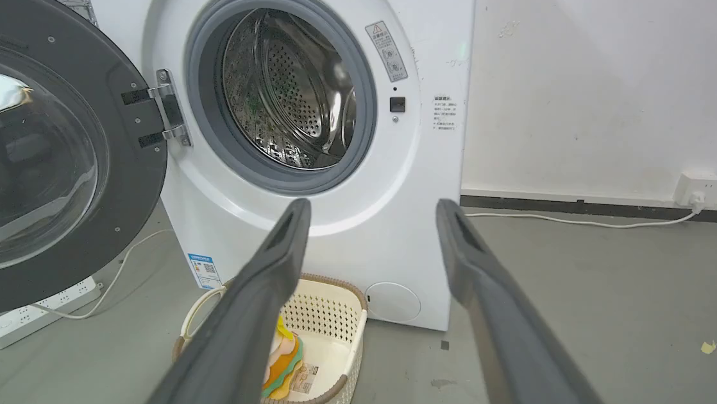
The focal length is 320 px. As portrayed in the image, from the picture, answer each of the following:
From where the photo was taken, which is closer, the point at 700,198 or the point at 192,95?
the point at 192,95

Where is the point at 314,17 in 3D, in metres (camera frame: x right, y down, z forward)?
(-0.061, -0.254, 0.422)

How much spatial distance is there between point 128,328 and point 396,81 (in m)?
0.831

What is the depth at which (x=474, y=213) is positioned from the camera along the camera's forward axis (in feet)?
3.443

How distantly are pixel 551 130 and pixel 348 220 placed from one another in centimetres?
69.5

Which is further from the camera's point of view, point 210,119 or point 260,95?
point 260,95

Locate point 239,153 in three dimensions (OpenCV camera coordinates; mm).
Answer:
(-232, -94, 611)

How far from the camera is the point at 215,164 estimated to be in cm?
61.3

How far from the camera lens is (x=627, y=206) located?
3.035 ft

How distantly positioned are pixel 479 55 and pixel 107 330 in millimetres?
1176

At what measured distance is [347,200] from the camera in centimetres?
56.4

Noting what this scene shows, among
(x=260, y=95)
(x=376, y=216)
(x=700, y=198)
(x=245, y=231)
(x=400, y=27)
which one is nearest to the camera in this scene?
(x=400, y=27)

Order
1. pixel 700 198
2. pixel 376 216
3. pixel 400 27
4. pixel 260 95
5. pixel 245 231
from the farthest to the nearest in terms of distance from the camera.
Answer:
1. pixel 700 198
2. pixel 260 95
3. pixel 245 231
4. pixel 376 216
5. pixel 400 27

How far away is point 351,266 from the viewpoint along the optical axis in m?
0.619

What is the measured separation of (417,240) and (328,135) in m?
0.499

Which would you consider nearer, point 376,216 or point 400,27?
point 400,27

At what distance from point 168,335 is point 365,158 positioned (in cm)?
62.0

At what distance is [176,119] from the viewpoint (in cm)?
57.2

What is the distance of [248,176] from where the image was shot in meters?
0.608

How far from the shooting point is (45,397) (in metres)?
0.613

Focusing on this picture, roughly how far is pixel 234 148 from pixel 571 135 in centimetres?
89.8

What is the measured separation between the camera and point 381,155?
1.652 feet

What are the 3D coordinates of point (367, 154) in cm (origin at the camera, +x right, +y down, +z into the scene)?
(1.4, -7.9, 51.6)
